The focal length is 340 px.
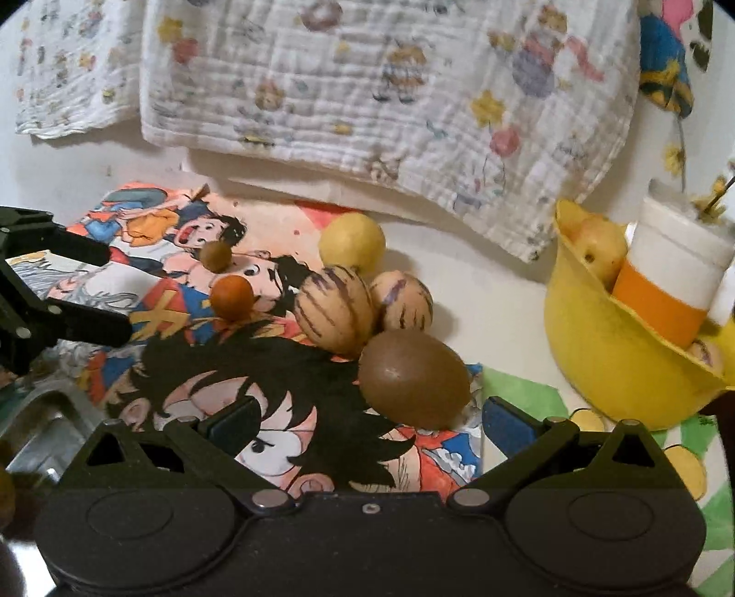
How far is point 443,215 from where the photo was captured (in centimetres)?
31.6

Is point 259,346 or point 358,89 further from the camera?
point 358,89

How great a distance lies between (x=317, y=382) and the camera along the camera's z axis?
0.680ft

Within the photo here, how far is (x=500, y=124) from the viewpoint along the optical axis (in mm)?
229

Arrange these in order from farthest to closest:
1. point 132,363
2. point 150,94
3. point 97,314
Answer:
point 150,94 → point 132,363 → point 97,314

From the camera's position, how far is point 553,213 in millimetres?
263

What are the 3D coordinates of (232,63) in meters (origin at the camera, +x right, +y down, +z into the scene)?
(-0.128, -0.232, 0.232)

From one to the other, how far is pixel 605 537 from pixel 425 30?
30.8cm

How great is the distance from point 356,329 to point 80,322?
156mm

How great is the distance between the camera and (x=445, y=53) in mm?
207

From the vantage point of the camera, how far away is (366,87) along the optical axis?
0.793 feet

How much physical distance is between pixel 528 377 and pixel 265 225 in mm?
289

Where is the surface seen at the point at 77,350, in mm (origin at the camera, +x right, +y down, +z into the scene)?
(-219, 25, 185)

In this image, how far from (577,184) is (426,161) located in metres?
0.13

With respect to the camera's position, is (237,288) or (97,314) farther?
(237,288)

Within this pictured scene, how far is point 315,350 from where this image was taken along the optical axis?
0.743ft

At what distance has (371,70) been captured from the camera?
0.758 feet
